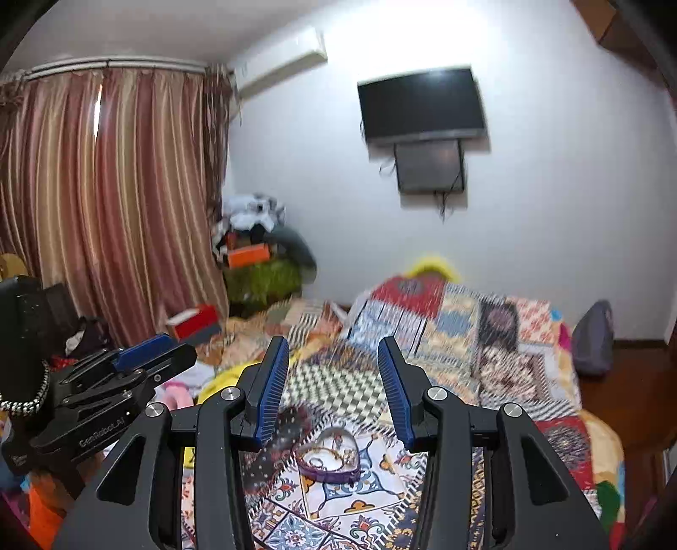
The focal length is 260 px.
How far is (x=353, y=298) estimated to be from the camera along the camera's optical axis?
191.8 cm

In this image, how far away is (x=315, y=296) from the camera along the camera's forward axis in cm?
209.5

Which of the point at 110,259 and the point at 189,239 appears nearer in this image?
the point at 110,259

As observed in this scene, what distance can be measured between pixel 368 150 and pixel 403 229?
54.6 cm

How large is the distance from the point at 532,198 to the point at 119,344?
2.71m

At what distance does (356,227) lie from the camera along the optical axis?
1721 millimetres

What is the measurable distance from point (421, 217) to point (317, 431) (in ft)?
4.49

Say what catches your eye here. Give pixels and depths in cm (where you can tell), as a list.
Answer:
- dark flat screen (421, 104): 115.9 cm
- full striped curtain (106, 191)
- black-and-white braided cord (28, 408)
- heart-shaped box (328, 459): 33.1 cm

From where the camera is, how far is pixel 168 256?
5.358 ft

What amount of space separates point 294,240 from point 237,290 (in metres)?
0.56

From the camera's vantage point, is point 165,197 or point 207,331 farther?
point 165,197

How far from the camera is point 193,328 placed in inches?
46.81

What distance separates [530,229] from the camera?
1132 millimetres

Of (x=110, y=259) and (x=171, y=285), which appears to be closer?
(x=110, y=259)

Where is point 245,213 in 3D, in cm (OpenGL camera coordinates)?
(-60.0, 47.3, -174.5)

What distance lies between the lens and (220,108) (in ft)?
5.88

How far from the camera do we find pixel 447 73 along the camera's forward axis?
1.00 metres

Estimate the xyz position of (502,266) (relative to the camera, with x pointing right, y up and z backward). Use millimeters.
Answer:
(1007, 77, -1297)
